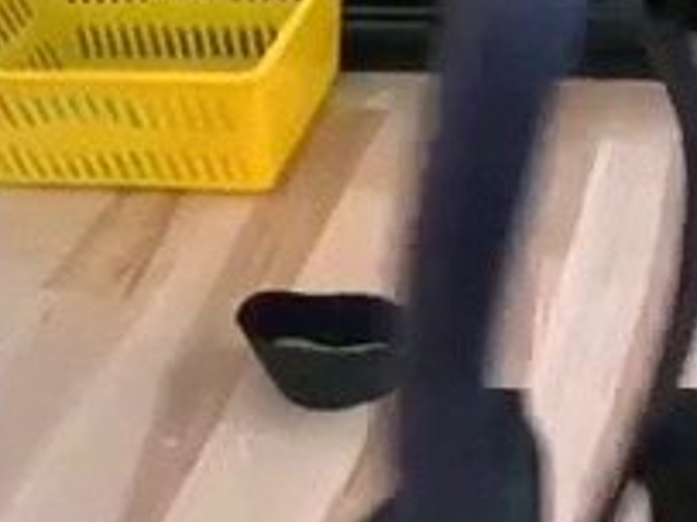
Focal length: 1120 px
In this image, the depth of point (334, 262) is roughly 38 cm.
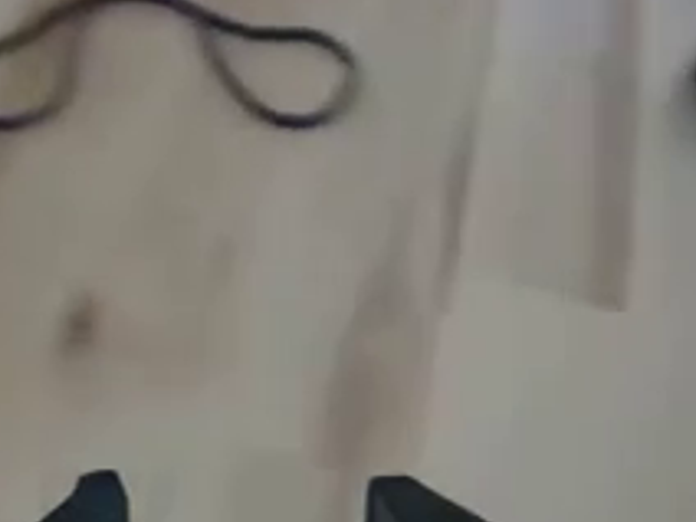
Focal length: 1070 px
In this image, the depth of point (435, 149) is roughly 30 cm.
